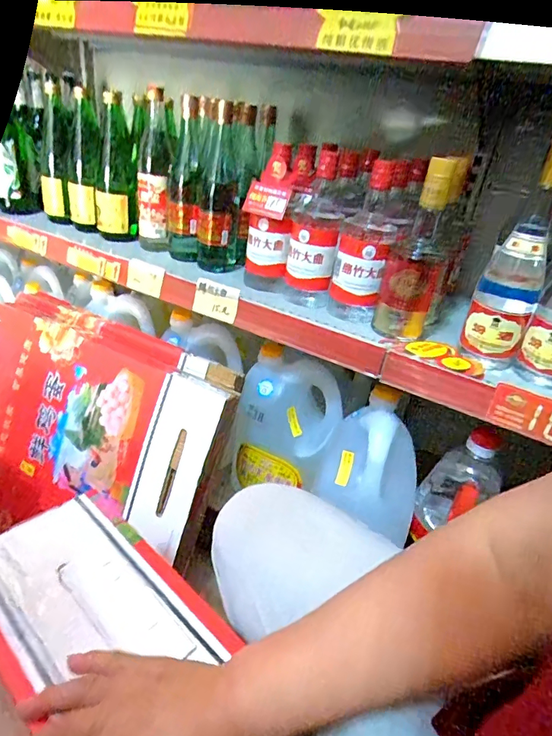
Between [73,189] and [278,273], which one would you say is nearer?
[278,273]

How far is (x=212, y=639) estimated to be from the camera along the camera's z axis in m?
0.386

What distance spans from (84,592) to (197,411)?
11.97 inches

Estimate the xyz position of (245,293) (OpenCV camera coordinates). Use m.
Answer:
(-0.053, -0.130, 0.774)

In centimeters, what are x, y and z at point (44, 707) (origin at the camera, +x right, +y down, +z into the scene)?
(-16.9, 24.9, 32.6)

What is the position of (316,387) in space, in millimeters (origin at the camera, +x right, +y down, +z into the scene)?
(67, 33, 735)

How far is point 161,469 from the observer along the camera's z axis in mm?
686

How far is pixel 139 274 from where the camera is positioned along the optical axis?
74.2cm

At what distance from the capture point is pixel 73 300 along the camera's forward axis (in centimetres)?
109.7

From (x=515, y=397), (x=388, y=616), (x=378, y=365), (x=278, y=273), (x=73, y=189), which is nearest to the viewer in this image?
(x=388, y=616)

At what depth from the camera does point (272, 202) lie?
67.0cm

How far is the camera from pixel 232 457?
79.9 cm

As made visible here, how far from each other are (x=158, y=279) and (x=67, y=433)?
30.3cm

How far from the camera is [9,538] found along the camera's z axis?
0.431 m

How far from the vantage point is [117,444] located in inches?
27.90

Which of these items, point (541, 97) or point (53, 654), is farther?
point (541, 97)

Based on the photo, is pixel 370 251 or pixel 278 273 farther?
pixel 278 273

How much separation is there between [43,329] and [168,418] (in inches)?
11.44

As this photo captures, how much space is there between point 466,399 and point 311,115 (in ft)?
1.904

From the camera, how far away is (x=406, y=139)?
1081 millimetres

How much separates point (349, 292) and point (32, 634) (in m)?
0.545

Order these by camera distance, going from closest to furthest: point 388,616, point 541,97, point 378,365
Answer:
point 388,616, point 541,97, point 378,365

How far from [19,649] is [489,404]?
52.3 cm
